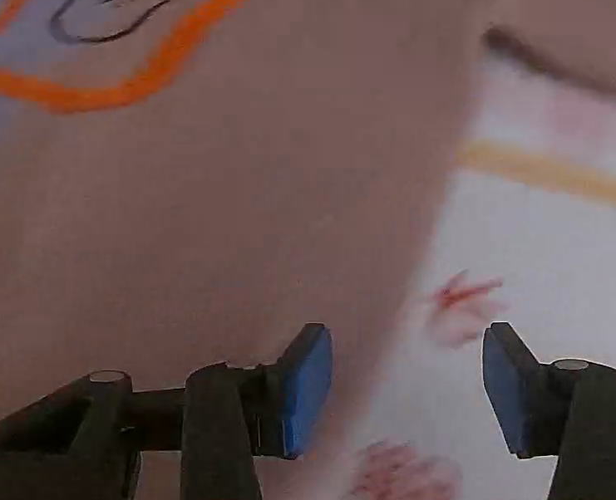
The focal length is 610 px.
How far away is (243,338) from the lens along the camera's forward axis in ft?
0.612

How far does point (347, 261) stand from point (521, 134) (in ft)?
0.319

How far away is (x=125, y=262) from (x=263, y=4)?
0.150 metres

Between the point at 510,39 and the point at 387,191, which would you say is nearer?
the point at 387,191

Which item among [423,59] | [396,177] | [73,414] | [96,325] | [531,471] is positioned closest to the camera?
[73,414]

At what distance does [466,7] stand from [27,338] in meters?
0.237

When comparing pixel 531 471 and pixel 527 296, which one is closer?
pixel 531 471

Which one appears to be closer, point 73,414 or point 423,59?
point 73,414

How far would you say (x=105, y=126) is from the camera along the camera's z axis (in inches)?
9.54

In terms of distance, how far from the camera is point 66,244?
210 millimetres

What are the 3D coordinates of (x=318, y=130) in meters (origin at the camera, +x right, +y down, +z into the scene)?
(0.004, -0.045, 0.233)

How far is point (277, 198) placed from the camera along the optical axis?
216 mm

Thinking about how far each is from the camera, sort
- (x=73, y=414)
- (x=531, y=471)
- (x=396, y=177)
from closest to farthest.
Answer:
(x=73, y=414), (x=531, y=471), (x=396, y=177)

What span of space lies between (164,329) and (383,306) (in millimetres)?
69

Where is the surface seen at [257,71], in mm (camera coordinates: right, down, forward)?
(-23, -75, 256)

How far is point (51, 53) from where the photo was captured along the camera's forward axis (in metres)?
0.274

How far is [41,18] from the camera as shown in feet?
0.963

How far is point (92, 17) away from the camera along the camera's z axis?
0.948 ft

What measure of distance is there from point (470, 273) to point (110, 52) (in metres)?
0.190

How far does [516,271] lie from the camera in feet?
0.668

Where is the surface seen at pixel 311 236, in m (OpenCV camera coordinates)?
(0.001, -0.005, 0.206)

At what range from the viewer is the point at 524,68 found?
0.261 meters

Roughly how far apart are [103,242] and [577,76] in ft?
0.696
